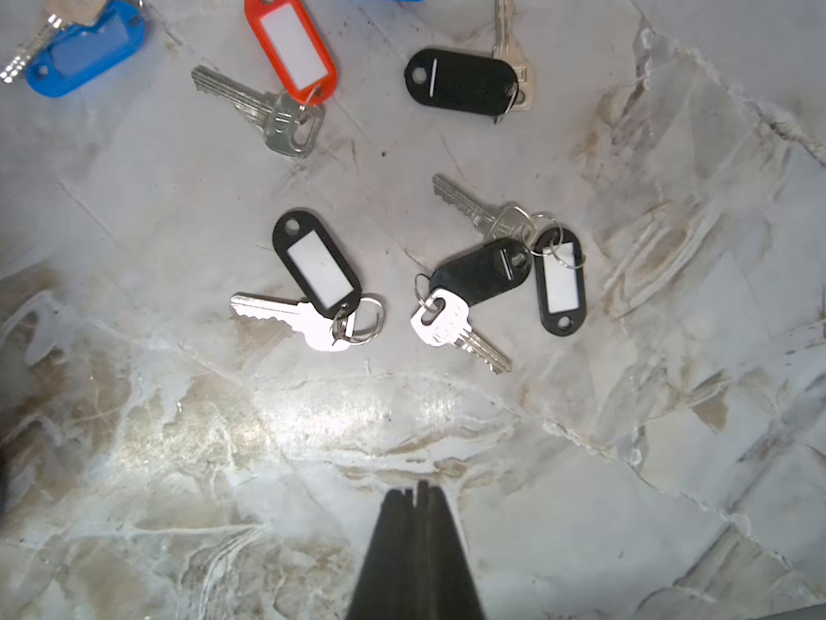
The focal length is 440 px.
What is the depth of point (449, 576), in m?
0.068
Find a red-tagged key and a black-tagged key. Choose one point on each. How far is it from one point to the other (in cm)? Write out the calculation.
Red-tagged key: at (279, 18), depth ≈ 17.5 cm
Black-tagged key: at (305, 248), depth ≈ 18.7 cm
Gap across the image ≈ 8.5 cm
Depth gap = 18.7 - 17.5 = 1.2 cm
Total distance = √(gap across the image² + depth gap²) = √(8.5² + 1.2²) = 8.6 cm
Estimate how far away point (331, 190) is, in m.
0.189
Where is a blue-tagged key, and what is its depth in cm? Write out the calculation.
Position in the image: (82, 51)
Edge pixels: (29, 84), (141, 15)
Apparent size = √((141 - 29)² + (84 - 15)²) = 132 px
True size ≈ 4.8 cm
Distance from the camera = focal length × true size / apparent size = 440 × 4.8 / 132 = 16.0 cm
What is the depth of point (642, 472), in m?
0.227
